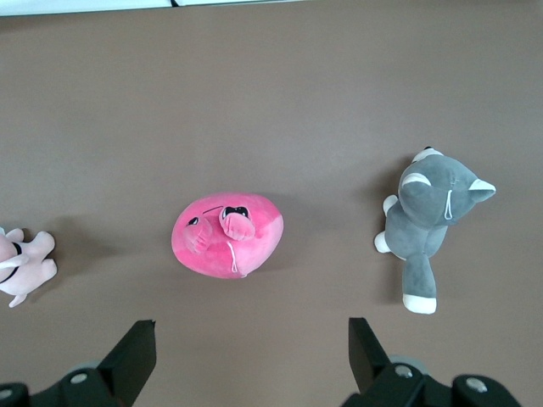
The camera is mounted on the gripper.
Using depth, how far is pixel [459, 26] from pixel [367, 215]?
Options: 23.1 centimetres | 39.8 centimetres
39.8 centimetres
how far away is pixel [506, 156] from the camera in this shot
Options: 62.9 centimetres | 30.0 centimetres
62.9 centimetres
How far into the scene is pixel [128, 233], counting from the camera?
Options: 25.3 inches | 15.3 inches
25.3 inches
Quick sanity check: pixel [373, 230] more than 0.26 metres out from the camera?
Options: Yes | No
Yes
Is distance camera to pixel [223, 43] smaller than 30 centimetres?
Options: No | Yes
No
